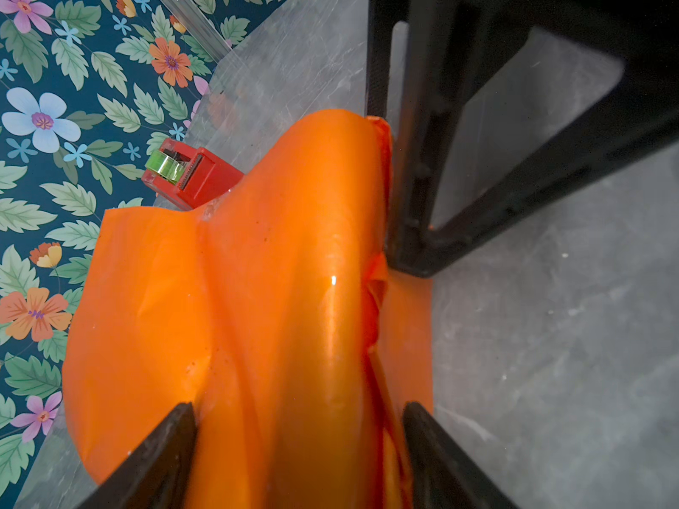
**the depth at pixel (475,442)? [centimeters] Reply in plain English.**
Pixel (475,442) lies at roughly 11.5 cm from the camera.

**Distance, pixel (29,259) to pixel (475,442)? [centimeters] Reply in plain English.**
Going straight from pixel (29,259) to pixel (475,442) covers 56.3 cm.

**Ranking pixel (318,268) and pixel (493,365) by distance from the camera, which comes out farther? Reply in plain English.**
Checking pixel (318,268) against pixel (493,365), the farther from the camera turns out to be pixel (493,365).

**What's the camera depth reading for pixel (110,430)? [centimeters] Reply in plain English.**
The range from the camera to pixel (110,430) is 11.0 cm.

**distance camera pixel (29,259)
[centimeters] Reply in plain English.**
The distance from the camera to pixel (29,259) is 35.7 cm.

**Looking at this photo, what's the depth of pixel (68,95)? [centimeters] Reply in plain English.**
Looking through the camera, pixel (68,95) is about 40.8 cm away.

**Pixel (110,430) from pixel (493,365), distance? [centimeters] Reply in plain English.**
The distance from pixel (110,430) to pixel (493,365) is 16.3 cm.

